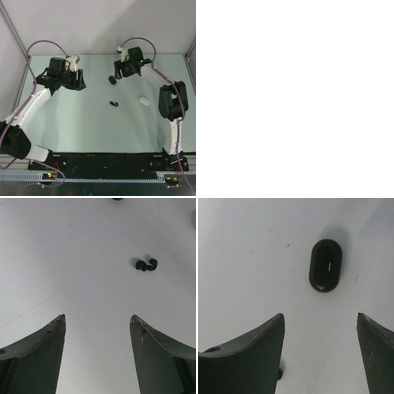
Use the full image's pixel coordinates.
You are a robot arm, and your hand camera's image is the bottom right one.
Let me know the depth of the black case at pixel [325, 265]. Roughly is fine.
Around 21 cm
